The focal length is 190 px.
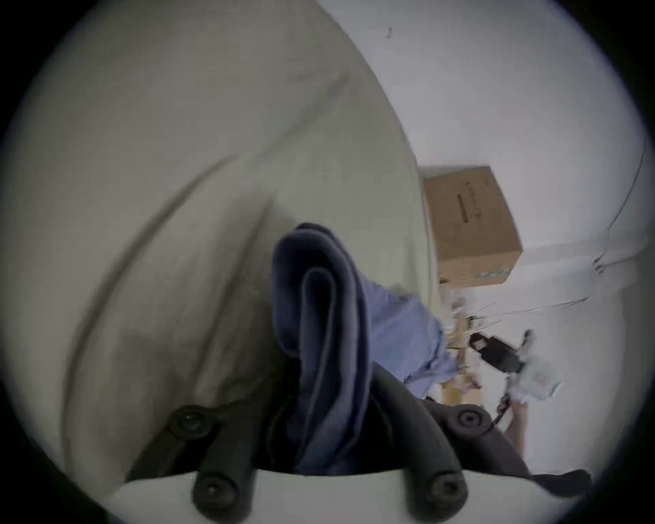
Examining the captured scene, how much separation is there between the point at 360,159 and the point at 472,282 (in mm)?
1264

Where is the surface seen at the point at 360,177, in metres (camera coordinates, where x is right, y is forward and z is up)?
(0.036, 0.201, 0.095)

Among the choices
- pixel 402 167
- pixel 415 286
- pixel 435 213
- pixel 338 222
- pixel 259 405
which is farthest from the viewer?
pixel 435 213

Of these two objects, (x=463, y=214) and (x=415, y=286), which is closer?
(x=415, y=286)

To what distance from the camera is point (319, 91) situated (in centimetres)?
15.3

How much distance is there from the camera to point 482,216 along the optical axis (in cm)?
81.1

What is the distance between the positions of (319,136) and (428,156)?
3.730ft

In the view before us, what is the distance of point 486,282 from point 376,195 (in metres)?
1.271

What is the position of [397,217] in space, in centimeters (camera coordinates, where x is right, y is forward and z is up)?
(12.0, 31.2, 7.8)

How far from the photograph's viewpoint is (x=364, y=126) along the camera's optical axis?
0.253 m

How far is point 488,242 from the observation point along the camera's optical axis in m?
0.755

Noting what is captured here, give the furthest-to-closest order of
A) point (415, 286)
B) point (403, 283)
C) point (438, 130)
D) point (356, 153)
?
point (438, 130) > point (415, 286) > point (403, 283) > point (356, 153)

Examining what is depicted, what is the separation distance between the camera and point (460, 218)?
0.888 metres

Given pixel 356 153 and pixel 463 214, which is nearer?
pixel 356 153

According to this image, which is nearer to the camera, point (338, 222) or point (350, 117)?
point (338, 222)

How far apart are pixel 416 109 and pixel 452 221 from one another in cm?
62.2

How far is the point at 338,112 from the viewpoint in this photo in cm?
18.2

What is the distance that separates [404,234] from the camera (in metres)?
0.339

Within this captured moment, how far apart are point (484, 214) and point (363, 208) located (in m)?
1.032

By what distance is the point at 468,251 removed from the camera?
0.806 meters

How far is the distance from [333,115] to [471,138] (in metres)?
1.106

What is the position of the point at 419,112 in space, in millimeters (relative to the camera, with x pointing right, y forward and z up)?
(454, 703, 746)

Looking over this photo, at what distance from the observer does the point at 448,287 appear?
1049 mm
